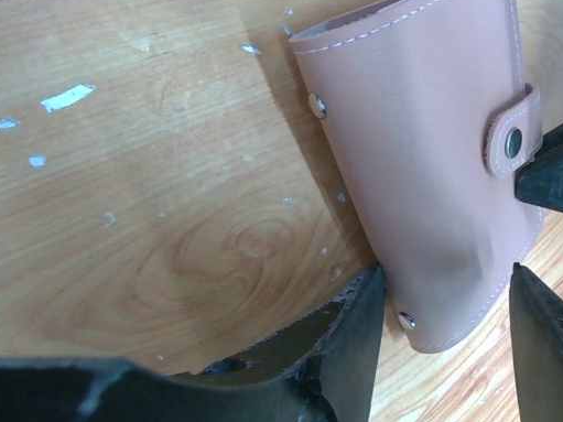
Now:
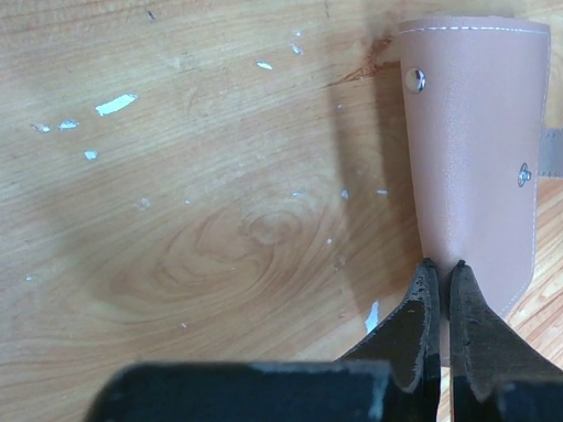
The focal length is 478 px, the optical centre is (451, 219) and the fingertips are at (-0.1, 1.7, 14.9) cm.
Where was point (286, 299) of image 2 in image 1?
[278, 318]
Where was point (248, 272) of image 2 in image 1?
[234, 291]
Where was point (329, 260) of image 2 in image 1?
[325, 271]
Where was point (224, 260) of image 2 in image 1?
[206, 279]
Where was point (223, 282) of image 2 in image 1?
[205, 305]
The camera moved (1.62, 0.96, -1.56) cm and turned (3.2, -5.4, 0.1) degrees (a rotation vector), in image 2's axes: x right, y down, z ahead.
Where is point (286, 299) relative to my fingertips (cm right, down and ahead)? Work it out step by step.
Match in image 1: (278, 318)
Lens distortion: small
With the camera's turn undone = (278, 318) rotated by (-3.2, 5.4, -0.1) degrees = (326, 343)
Shift in y = 343 - 299 = 44 px
Pixels from centre = 343 - 219 = 124 px
Depth = (focal length * move down - pixels from centre * move ahead) / shift = (478 * 0.96 - 124 * (-1.56)) / 44 = (458.88 - (-193.44)) / 44 = 652.32 / 44 = 14.8 cm
Right of the camera = (x - centre x) * depth / focal length = (286 - 451) * 14.8 / 478 = -5.1 cm
Down from the camera = (y - centre y) * depth / focal length = (299 - 219) * 14.8 / 478 = 2.5 cm
From the fingertips = (right, down, depth) - fingertips = (-5.1, 2.5, 14.8) - (-0.1, 1.7, 14.9) = (-5.0, 0.8, -0.1) cm
Between the fingers? maybe
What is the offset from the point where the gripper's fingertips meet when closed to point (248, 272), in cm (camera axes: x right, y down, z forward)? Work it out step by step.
Match in image 1: (234, 291)
Lens distortion: small
With the camera's turn undone = (234, 291) rotated by (-3.2, 5.4, -0.1) degrees = (285, 316)
Shift in y = 316 - 272 = 44 px
Pixels from centre = 316 - 219 = 97 px
Depth = (focal length * move down - pixels from centre * move ahead) / shift = (478 * 0.96 - 97 * (-1.56)) / 44 = (458.88 - (-151.32)) / 44 = 610.2 / 44 = 13.9 cm
Right of the camera = (x - centre x) * depth / focal length = (248 - 451) * 13.9 / 478 = -5.9 cm
Down from the camera = (y - centre y) * depth / focal length = (272 - 219) * 13.9 / 478 = 1.5 cm
From the fingertips = (right, down, depth) - fingertips = (-5.9, 1.5, 13.9) - (-0.1, 1.7, 14.9) = (-5.8, -0.2, -1.0) cm
Between the fingers? no
